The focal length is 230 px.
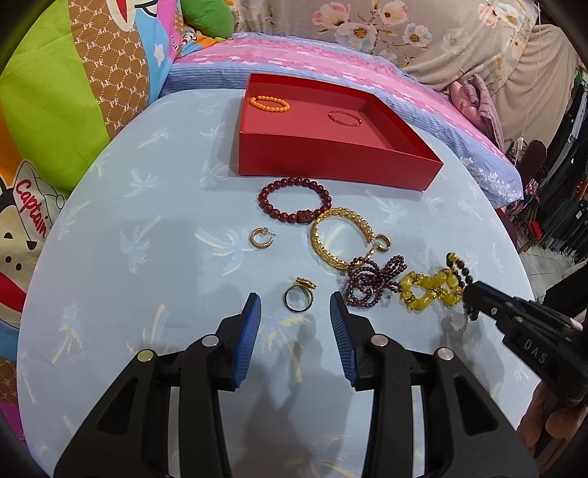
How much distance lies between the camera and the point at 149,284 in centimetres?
13.8

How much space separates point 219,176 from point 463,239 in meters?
0.30

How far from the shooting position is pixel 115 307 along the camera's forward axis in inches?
4.72

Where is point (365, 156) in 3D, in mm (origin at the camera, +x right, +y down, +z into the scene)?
(73, -83, 211)

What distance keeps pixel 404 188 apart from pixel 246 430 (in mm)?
293

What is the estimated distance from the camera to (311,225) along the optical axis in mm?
196

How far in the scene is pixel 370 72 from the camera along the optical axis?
635mm

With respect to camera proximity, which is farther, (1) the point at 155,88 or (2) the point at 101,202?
(1) the point at 155,88

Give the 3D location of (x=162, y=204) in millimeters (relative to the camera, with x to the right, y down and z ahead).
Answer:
(-120, -32, 179)

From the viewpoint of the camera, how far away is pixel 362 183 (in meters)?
0.24

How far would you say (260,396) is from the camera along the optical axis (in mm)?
112

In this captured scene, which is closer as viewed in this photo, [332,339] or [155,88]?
[332,339]

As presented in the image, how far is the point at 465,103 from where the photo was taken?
77.1cm

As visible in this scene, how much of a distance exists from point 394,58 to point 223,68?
107.8cm

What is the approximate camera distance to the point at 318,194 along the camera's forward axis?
8.68 inches

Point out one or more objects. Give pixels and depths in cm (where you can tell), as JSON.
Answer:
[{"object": "counter", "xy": [147, 239], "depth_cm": 15.7}, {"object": "gold ring", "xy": [298, 299]}]

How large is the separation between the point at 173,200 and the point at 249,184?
0.07 metres

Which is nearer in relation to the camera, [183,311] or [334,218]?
[183,311]
